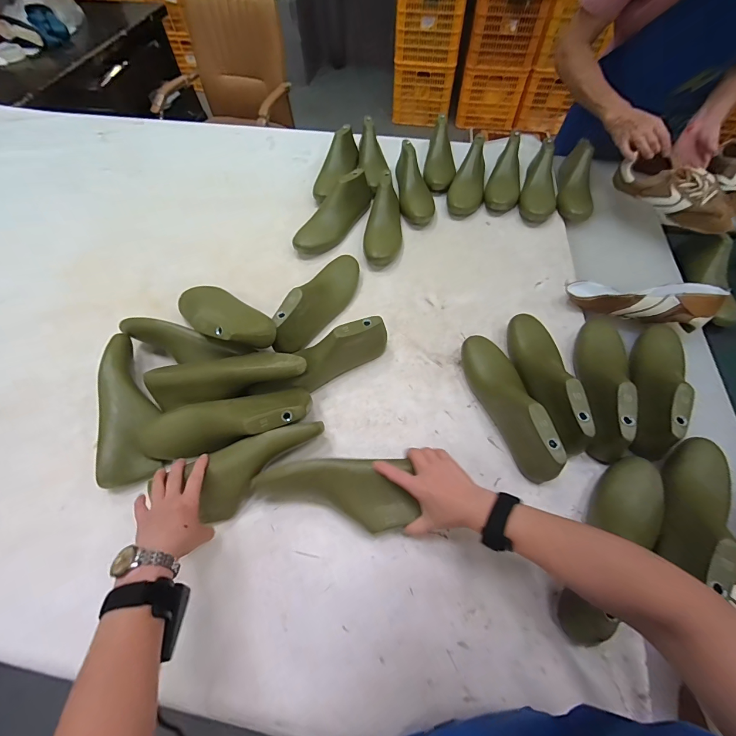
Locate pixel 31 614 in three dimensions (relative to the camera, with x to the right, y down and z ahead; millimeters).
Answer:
(-474, 347, 488)

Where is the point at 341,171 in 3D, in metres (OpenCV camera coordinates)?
(-0.071, -0.530, 0.935)

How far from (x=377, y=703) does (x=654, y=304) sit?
2.572 ft

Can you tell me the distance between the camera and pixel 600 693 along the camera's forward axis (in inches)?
16.42

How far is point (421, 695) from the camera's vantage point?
42.2cm

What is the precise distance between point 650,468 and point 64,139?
5.697 feet

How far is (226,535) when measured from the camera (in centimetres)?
51.8

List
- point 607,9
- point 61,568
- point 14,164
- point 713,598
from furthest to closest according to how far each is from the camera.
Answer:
point 14,164 → point 607,9 → point 61,568 → point 713,598

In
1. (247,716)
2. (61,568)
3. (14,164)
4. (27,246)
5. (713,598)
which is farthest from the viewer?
(14,164)

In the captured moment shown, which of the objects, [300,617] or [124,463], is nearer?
[300,617]

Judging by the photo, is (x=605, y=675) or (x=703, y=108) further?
(x=703, y=108)

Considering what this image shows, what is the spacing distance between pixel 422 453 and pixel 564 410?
0.23 metres

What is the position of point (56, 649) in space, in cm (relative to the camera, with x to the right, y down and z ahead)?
(-42.2, 38.2, 47.0)

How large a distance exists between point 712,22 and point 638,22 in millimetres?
132

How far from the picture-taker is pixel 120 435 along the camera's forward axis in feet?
1.80

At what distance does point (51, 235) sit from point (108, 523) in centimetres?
77.3

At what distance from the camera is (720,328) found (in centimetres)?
73.6

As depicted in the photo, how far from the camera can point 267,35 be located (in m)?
1.58

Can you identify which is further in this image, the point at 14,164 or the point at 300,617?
the point at 14,164

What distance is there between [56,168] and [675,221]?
1674 mm

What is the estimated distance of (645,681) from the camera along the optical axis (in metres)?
0.42

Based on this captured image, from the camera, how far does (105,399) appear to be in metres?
0.56

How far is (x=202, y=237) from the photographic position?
84.8 centimetres
